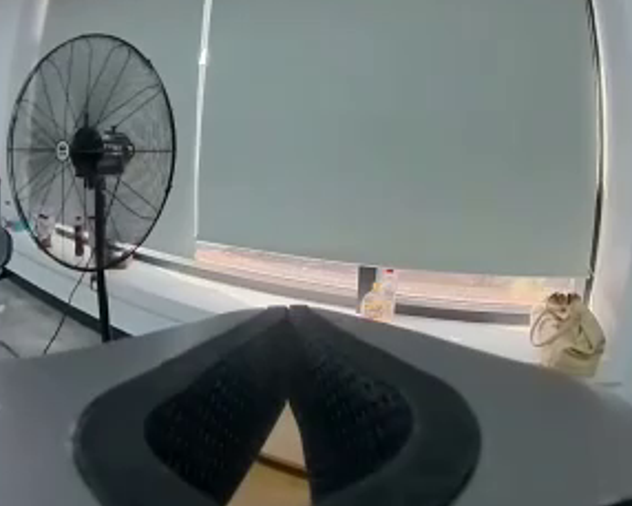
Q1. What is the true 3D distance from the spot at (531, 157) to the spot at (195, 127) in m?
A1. 1.5 m

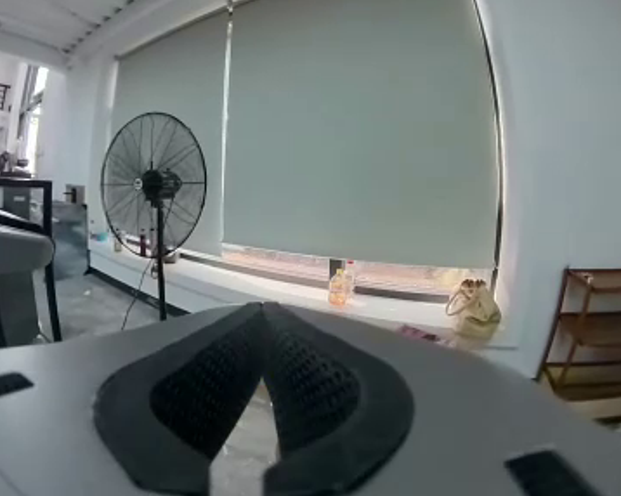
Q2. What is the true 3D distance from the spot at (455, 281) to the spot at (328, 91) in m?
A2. 1.4 m

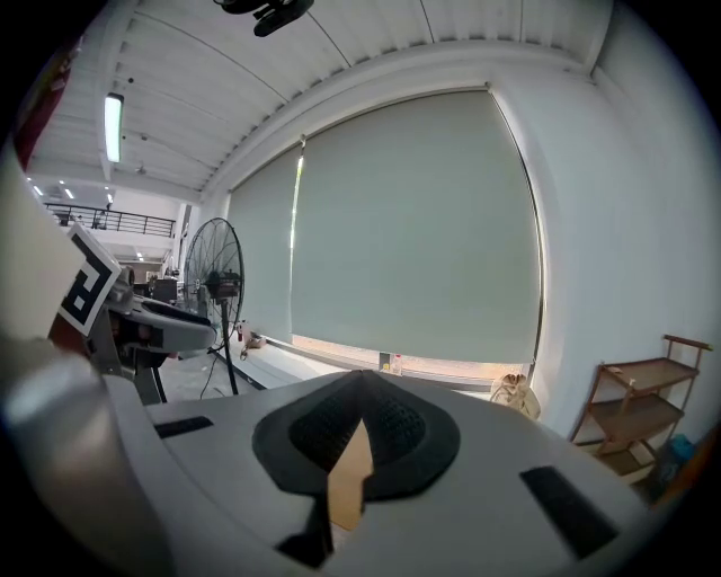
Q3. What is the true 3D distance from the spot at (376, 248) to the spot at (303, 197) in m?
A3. 0.9 m

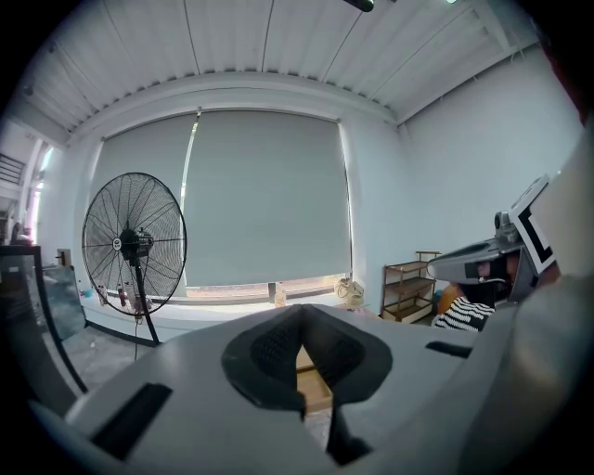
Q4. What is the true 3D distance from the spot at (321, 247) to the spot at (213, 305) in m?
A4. 1.3 m

